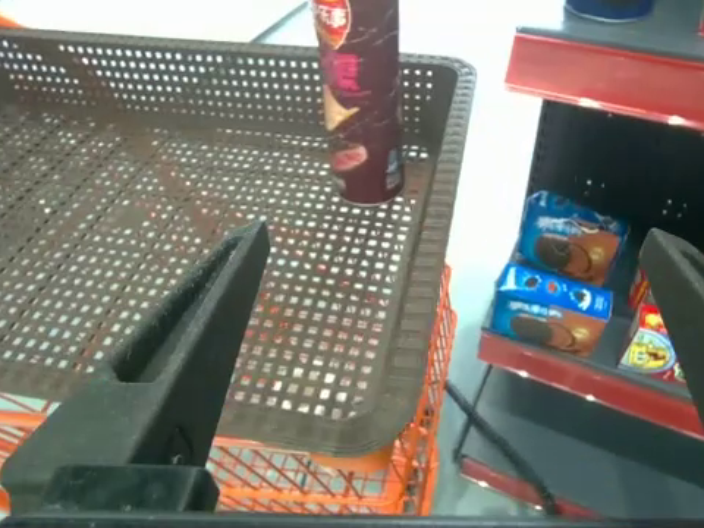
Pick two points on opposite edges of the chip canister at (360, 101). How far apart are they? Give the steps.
True span ~ 5.2 cm
Endpoints: (324, 102), (398, 100)
Span in the image = sqrt((398 - 324)**2 + (102 - 100)**2) = 74 px
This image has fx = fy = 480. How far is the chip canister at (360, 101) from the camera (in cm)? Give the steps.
Distance = focal length * true span / span in the image = 480 * 5.2 / 74 = 33.7 cm
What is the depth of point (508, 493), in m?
0.982
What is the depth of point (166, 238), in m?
0.391
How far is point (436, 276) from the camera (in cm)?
26.3
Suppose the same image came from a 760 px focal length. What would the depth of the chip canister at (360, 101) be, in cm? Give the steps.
Distance = focal length * true span / span in the image = 760 * 5.2 / 74 = 53.4 cm
